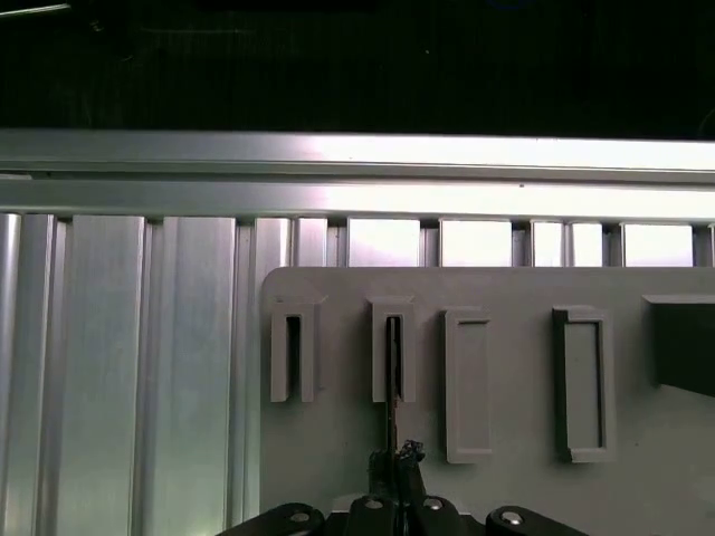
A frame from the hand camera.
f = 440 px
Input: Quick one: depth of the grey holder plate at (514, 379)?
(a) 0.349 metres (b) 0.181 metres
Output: b
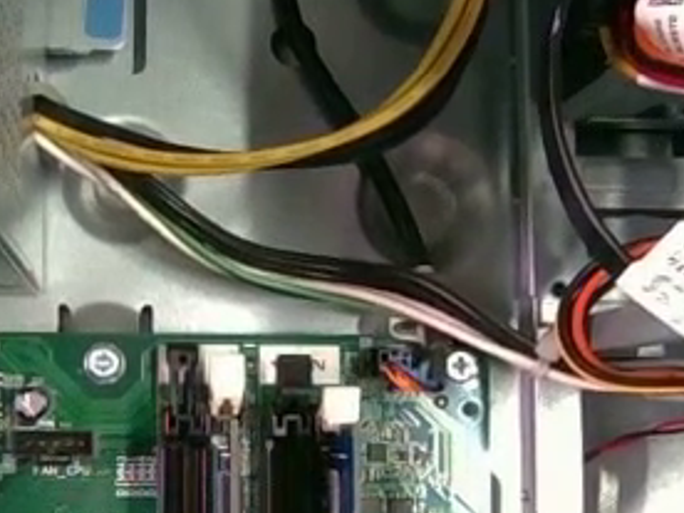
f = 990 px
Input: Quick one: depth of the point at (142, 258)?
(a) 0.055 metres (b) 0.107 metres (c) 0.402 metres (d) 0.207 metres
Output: d
